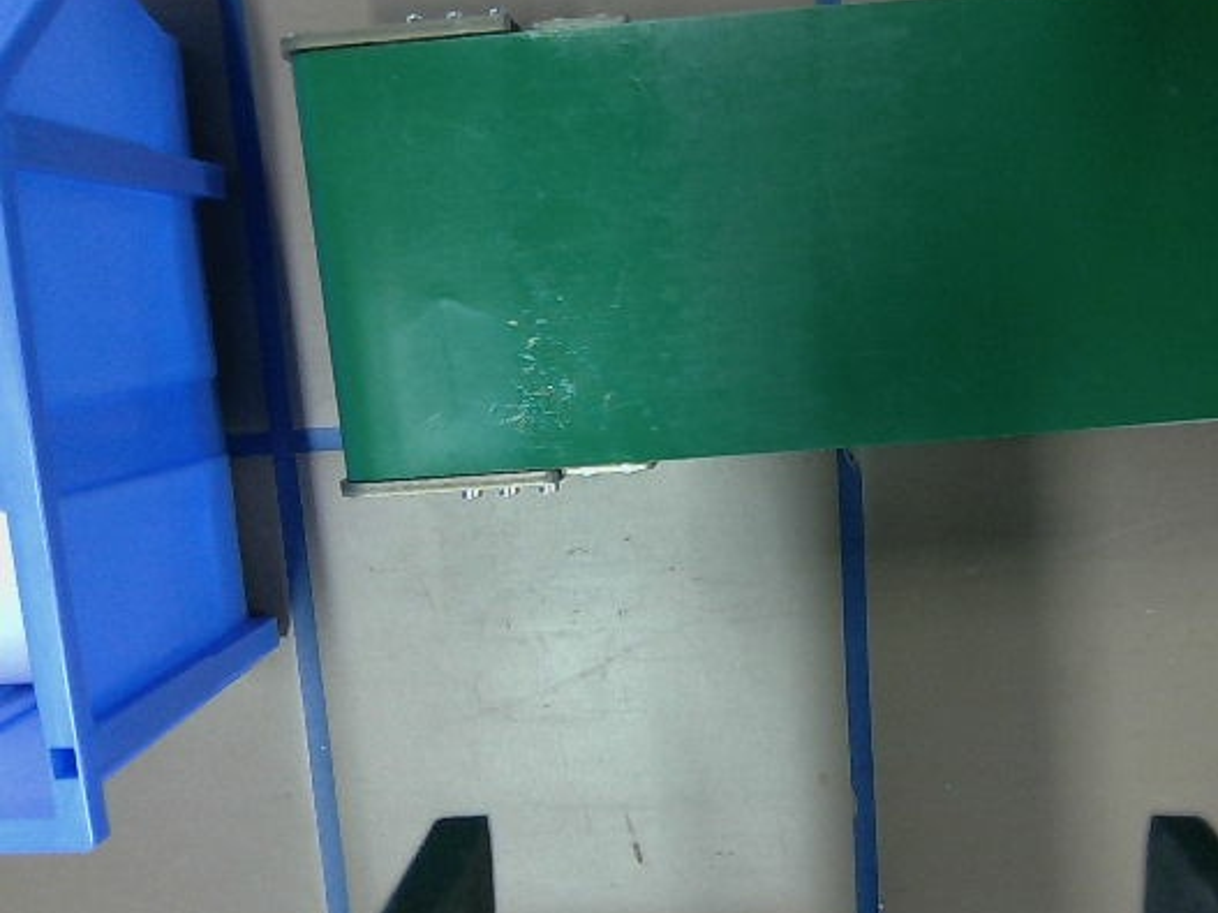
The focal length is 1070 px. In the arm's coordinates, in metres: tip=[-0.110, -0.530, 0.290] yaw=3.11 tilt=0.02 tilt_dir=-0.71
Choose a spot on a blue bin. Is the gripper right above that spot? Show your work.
Blue bin: pixel (125, 627)
Where the gripper would land: (792, 517)
Error right in the picture ≈ -0.235 m
Error up in the picture ≈ -0.019 m
Picture right, in the arm's axes = (cos(yaw), sin(yaw)) = (cos(3.11), sin(3.11)) = (-1.000, 0.032)
Picture up, in the arm's axes = (-sin(yaw), cos(yaw)) = (-0.032, -1.000)
Move = error right × picture right + error up × picture up = -0.235 × (-1.000, 0.032) + (-0.019) × (-0.032, -1.000) = (0.236, 0.011) m
Goal = tip + move = (-0.110, -0.530) + (0.236, 0.011) = (0.126, -0.519) m
Distance to move = √(0.236² + 0.011²) = 0.236 m
Lined up (within 0.02 m)? 0.236 ≥ 0.02, so no
